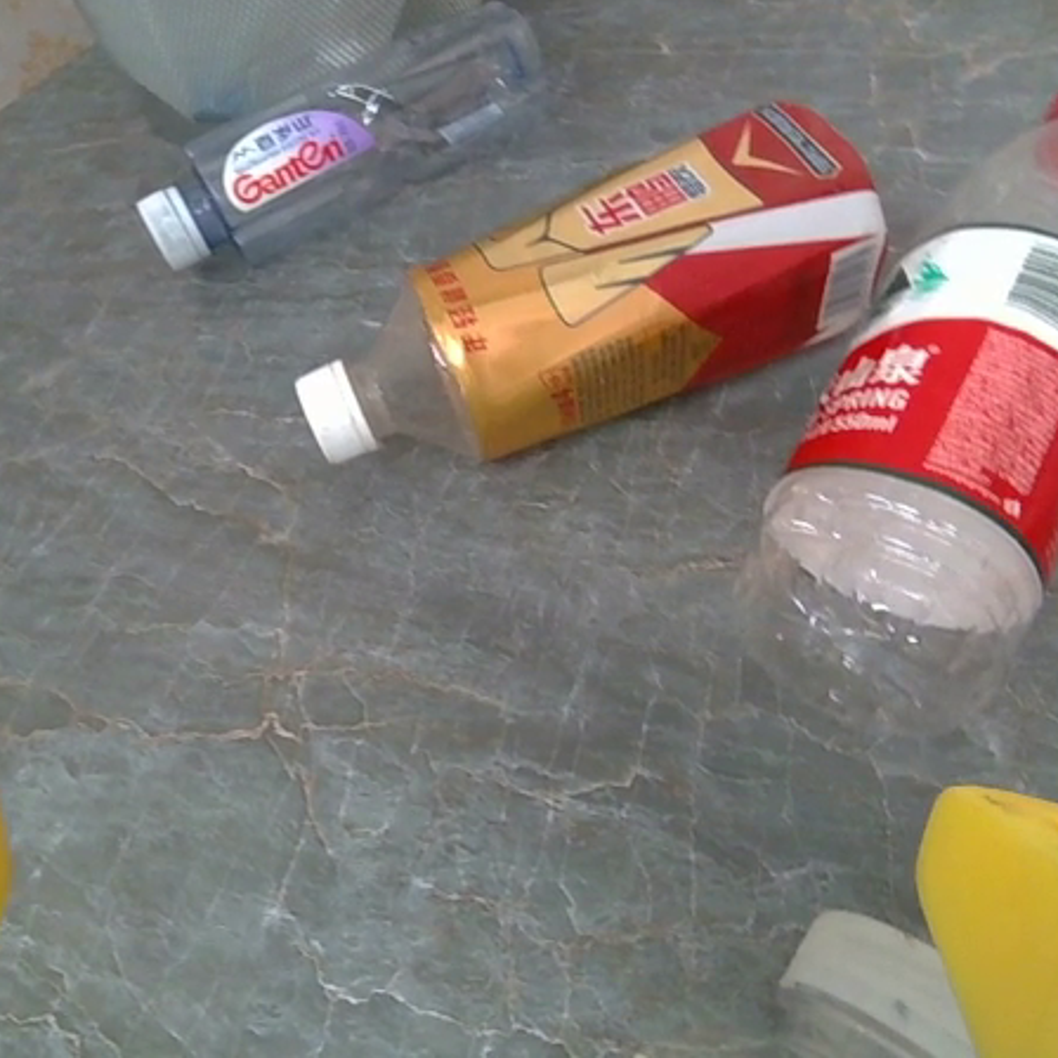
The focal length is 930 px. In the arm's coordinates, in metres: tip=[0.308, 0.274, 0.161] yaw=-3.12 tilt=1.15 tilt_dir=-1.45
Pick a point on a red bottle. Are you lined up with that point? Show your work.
Red bottle: at (948, 447)
Spot straight below the gripper: (612, 1048)
Offset right in the image ~ 0.093 m
Offset up in the image ~ 0.106 m
Image right, in the arm's axes = (cos(yaw), sin(yaw)) = (cos(-3.12), sin(-3.12)) = (-1.000, -0.022)
Image up, in the arm's axes = (-sin(yaw), cos(yaw)) = (0.022, -1.000)
Move = offset right * image right + offset up * image up = 0.093 * (-1.000, -0.022) + 0.106 * (0.022, -1.000) = (-0.091, -0.108) m
New position = tip + move = (0.308, 0.274) + (-0.091, -0.108) = (0.217, 0.166) m
Length of the move = sqrt((-0.091)**2 + (-0.108)**2) = 0.141 m
Lined up (within 0.02 m)? 0.141 >= 0.02, so no
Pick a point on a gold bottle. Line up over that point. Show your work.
Gold bottle: at (617, 279)
Spot straight below the gripper: (612, 1048)
Offset right in the image ~ 0.027 m
Offset up in the image ~ 0.180 m
Image right, in the arm's axes = (cos(yaw), sin(yaw)) = (cos(-3.12), sin(-3.12)) = (-1.000, -0.022)
Image up, in the arm's axes = (-sin(yaw), cos(yaw)) = (0.022, -1.000)
Move = offset right * image right + offset up * image up = 0.027 * (-1.000, -0.022) + 0.180 * (0.022, -1.000) = (-0.023, -0.181) m
New position = tip + move = (0.308, 0.274) + (-0.023, -0.181) = (0.285, 0.093) m
Length of the move = sqrt((-0.023)**2 + (-0.181)**2) = 0.182 m
Already lined up (within 0.02 m)? 0.182 >= 0.02, so no
